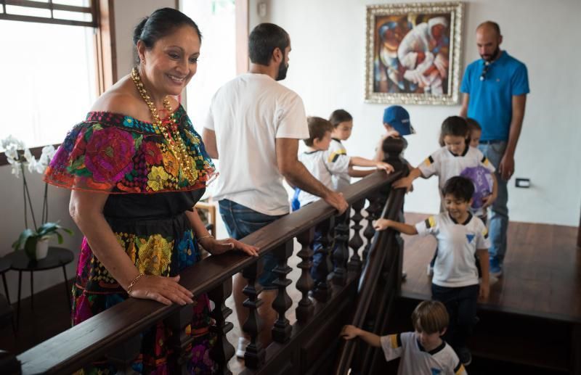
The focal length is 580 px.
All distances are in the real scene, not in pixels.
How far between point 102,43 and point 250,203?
266 centimetres

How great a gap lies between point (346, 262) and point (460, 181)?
0.83 metres

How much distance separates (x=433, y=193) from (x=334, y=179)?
3.23m

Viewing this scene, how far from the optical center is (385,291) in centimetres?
351

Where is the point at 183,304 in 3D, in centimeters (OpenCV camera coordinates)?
(-27, 29, 144)

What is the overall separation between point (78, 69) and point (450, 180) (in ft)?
10.2

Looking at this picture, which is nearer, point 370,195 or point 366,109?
point 370,195

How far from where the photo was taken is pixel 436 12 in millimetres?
6477

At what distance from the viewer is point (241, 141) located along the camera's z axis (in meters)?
2.73

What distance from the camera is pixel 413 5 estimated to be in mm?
6566

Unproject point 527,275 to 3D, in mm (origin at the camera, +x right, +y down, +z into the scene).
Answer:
(1770, 661, 4324)

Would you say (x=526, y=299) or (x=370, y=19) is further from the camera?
(x=370, y=19)

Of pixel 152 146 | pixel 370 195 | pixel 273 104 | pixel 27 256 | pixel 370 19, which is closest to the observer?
pixel 152 146

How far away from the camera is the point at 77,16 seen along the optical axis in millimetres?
4566

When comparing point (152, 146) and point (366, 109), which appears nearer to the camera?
point (152, 146)

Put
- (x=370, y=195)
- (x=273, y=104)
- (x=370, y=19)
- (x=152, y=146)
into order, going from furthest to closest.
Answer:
(x=370, y=19), (x=370, y=195), (x=273, y=104), (x=152, y=146)

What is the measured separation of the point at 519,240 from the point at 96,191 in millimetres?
4864

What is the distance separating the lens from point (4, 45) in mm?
4078

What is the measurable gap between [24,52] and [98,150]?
3.25 meters

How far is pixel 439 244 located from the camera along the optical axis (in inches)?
136

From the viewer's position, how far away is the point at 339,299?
2.92m

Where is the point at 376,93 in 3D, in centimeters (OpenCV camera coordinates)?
(103, -113, 696)

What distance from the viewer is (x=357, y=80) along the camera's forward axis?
7094 millimetres
